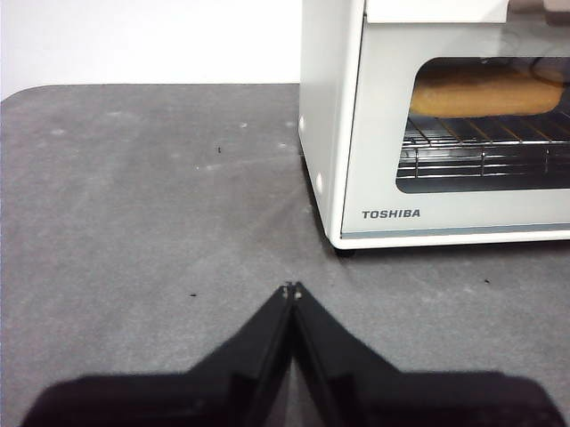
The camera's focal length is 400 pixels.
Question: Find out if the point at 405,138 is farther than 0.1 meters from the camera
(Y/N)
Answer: Y

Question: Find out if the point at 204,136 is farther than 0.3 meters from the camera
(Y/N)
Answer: Y

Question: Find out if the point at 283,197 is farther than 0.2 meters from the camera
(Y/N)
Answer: Y

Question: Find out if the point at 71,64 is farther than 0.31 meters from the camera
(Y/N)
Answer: Y

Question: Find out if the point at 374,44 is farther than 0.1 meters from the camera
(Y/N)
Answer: Y

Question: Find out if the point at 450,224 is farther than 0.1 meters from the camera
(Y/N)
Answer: Y

